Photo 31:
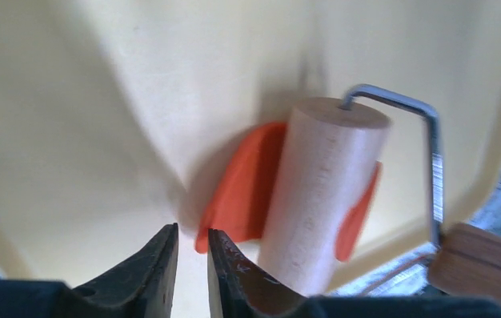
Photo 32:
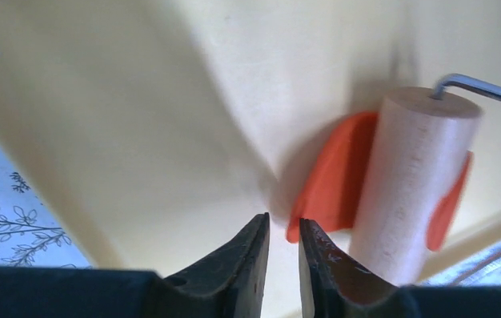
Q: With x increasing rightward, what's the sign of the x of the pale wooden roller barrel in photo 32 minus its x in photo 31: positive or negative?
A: positive
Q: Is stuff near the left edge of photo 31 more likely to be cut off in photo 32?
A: no
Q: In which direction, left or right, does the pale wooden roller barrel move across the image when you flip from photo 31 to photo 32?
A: right
